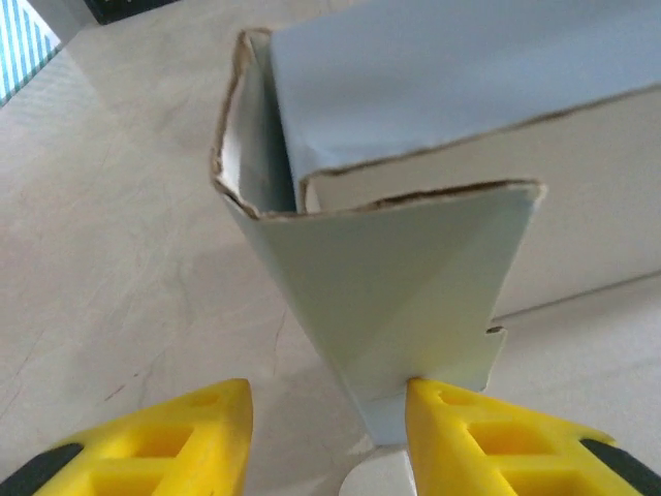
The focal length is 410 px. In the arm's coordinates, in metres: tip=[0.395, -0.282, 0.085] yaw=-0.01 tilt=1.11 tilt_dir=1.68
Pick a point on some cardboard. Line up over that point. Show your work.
Cardboard: pixel (390, 279)
Spot straight below the gripper: (367, 452)
Error right in the image ≈ 0.019 m
Error up in the image ≈ 0.004 m
Image right, in the arm's axes = (cos(yaw), sin(yaw)) = (cos(-0.01), sin(-0.01)) = (1.000, -0.010)
Image up, in the arm's axes = (-sin(yaw), cos(yaw)) = (0.010, 1.000)
Move = error right × image right + error up × image up = 0.019 × (1.000, -0.010) + 0.004 × (0.010, 1.000) = (0.019, 0.004) m
New position = tip + move = (0.395, -0.282) + (0.019, 0.004) = (0.414, -0.278) m
Distance to move = √(0.019² + 0.004²) = 0.019 m
Lined up before the move (within 0.02 m)? 0.019 < 0.02, so yes
